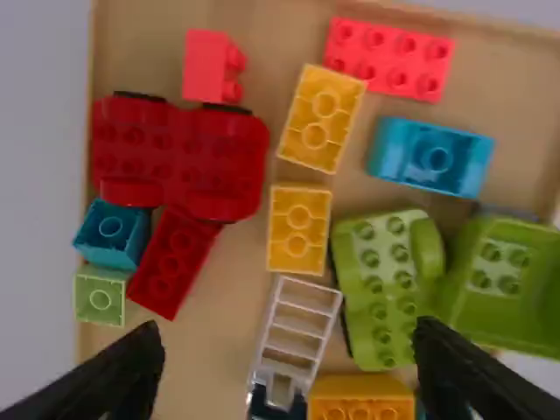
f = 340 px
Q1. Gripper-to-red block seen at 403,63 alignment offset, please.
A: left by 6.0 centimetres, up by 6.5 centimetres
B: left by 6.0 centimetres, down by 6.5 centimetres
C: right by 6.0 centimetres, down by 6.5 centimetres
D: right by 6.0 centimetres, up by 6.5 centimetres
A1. D

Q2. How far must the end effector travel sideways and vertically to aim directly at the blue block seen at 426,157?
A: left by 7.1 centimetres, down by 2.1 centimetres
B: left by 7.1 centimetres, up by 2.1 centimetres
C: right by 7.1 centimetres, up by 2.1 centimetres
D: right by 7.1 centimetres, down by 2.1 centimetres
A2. C

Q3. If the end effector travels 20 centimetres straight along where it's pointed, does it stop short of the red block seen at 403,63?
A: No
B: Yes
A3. A

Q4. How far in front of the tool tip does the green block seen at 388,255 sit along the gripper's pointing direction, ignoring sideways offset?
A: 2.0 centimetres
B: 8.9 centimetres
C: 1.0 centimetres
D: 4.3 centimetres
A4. B

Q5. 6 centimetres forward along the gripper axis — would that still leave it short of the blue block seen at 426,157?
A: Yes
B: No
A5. A

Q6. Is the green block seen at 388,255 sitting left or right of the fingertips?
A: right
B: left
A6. A

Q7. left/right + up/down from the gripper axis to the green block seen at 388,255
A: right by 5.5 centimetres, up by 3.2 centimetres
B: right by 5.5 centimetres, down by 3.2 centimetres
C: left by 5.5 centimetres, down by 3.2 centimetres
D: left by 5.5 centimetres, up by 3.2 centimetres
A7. B

